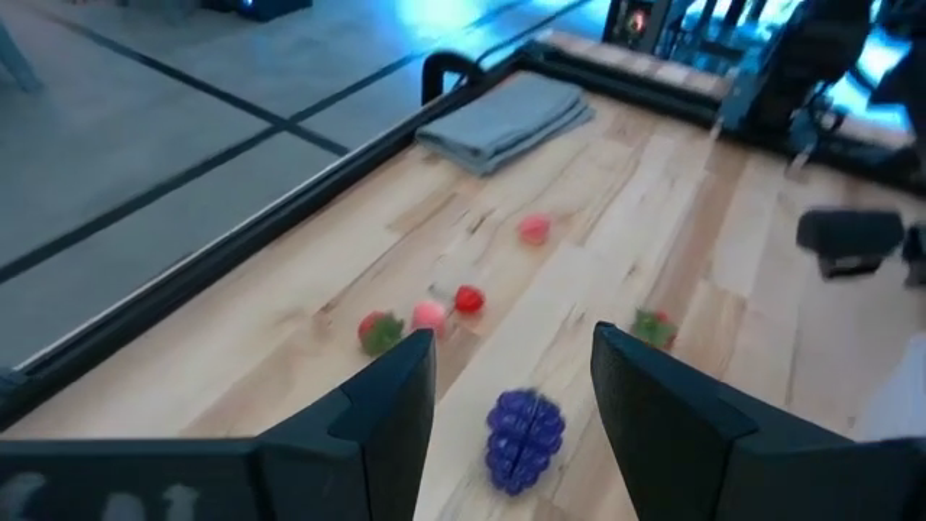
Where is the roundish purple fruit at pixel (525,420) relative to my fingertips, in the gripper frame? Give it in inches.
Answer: 1.0 inches to the right, then 5.3 inches down, then 5.6 inches forward
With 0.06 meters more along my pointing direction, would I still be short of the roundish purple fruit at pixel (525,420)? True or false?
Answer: true
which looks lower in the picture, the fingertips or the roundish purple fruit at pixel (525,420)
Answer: the roundish purple fruit at pixel (525,420)
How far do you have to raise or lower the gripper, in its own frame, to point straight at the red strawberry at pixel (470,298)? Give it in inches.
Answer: 4.1 inches down
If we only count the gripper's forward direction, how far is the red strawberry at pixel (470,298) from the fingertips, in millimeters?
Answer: 261 millimeters
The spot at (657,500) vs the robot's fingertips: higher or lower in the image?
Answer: lower
